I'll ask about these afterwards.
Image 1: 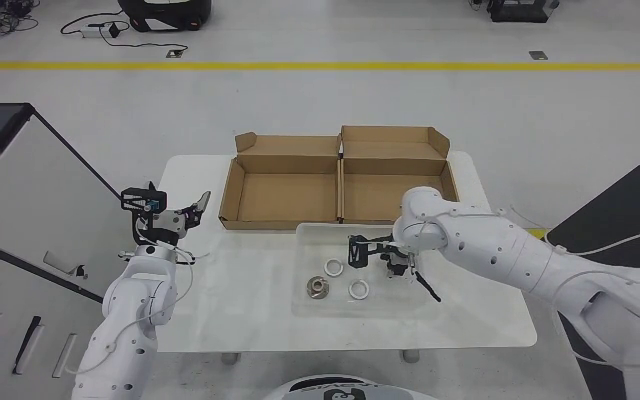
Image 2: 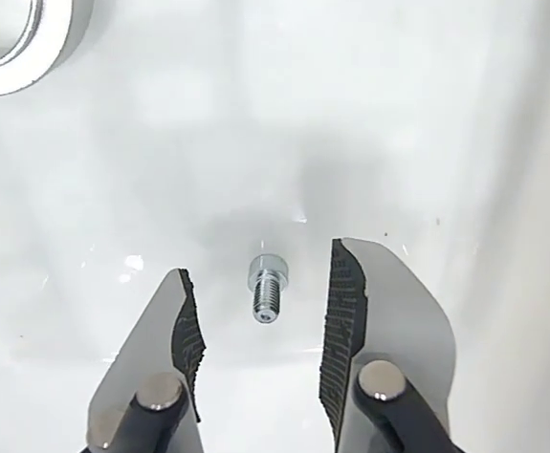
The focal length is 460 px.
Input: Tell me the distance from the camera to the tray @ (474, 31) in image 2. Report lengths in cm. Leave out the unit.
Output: 10.8
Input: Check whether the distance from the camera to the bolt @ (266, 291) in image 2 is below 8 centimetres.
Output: No.
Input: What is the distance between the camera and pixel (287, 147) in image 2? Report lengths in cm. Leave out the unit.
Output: 12.6
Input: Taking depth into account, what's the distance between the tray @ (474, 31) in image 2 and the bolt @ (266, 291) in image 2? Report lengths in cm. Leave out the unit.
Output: 8.6
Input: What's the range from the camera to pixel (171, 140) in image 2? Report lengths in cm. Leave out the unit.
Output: 12.6
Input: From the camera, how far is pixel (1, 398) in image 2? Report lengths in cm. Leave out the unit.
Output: 18.9
